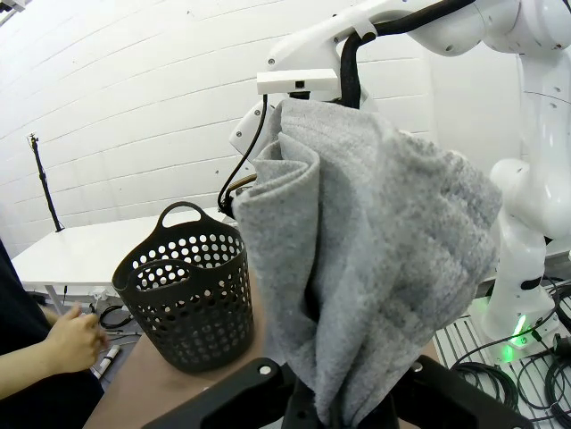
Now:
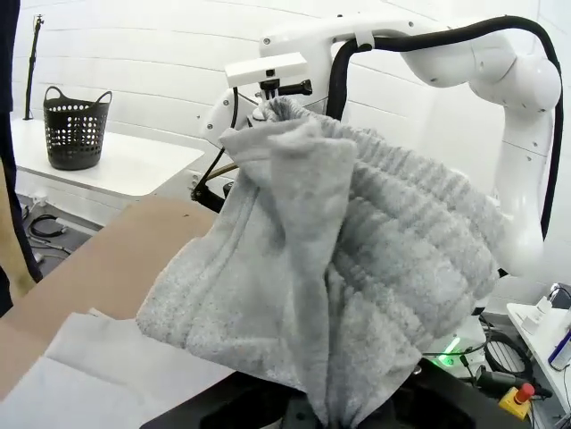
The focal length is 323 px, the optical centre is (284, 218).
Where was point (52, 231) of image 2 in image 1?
[121, 320]
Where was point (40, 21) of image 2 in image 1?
[35, 140]
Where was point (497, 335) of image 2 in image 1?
[568, 289]
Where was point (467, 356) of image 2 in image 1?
[538, 329]
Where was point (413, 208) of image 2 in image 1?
moved
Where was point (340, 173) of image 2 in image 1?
moved
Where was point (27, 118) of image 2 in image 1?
[59, 229]
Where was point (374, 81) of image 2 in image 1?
[367, 73]
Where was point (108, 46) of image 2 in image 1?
[108, 136]
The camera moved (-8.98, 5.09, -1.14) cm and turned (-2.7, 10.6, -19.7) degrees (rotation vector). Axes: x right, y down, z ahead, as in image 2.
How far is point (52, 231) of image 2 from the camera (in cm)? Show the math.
Match in image 1: (121, 320)
Lens distortion: too large to triangulate
Depth by eye ≈ 167.6 cm
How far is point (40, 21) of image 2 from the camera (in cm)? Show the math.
Match in image 1: (35, 140)
Lens distortion: too large to triangulate
Depth by eye ≈ 107.9 cm
